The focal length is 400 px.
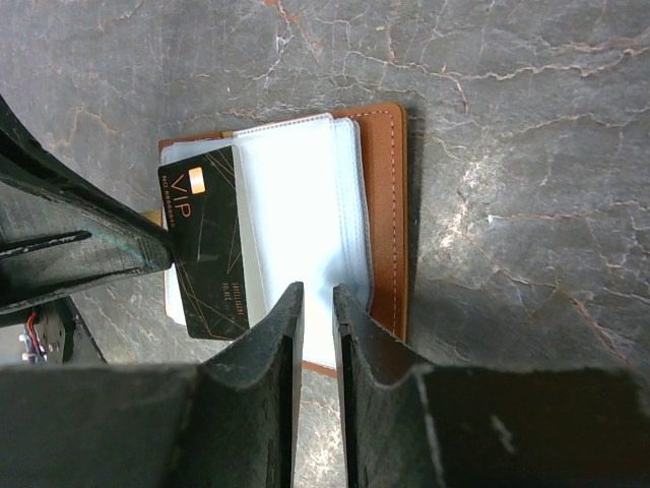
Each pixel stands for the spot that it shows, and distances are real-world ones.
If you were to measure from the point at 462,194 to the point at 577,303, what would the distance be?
44 mm

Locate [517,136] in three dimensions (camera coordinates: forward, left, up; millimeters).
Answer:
(112, -55, 31)

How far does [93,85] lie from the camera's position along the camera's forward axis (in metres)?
0.297

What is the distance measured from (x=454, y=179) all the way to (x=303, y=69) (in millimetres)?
80

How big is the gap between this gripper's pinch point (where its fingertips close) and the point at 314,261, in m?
0.013

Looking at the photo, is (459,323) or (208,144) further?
(208,144)

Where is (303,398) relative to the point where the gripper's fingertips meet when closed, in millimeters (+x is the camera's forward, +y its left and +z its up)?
(30, 7, -51)

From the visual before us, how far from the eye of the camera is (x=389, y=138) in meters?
0.132

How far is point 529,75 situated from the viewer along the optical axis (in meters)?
0.108

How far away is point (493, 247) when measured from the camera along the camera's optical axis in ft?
0.391

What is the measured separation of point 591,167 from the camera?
10.1cm

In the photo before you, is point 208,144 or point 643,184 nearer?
point 643,184

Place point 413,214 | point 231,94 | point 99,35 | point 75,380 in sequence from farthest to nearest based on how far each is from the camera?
point 99,35 → point 231,94 → point 413,214 → point 75,380

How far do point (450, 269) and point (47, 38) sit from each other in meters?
0.415

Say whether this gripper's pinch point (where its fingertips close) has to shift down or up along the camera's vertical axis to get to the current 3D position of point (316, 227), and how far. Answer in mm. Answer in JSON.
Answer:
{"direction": "up", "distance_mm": 25}

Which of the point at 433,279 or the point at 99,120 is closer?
the point at 433,279

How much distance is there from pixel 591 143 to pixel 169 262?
0.551 feet

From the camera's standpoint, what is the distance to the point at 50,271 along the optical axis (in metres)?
0.173

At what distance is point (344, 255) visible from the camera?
0.147 m

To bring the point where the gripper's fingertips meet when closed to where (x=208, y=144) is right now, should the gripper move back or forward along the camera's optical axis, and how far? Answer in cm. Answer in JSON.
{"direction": "forward", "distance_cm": 2.8}

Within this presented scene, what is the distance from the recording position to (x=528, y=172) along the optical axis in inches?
4.37

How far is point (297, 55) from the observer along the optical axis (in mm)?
163

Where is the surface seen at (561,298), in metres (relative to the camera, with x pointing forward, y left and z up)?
(0.109, -0.065, -0.015)

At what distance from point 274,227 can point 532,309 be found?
0.098 m

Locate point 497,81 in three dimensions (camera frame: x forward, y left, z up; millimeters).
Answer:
(114, -50, 47)

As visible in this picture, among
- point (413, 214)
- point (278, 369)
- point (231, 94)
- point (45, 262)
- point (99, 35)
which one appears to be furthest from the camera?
point (99, 35)

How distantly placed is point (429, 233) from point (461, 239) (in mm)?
11
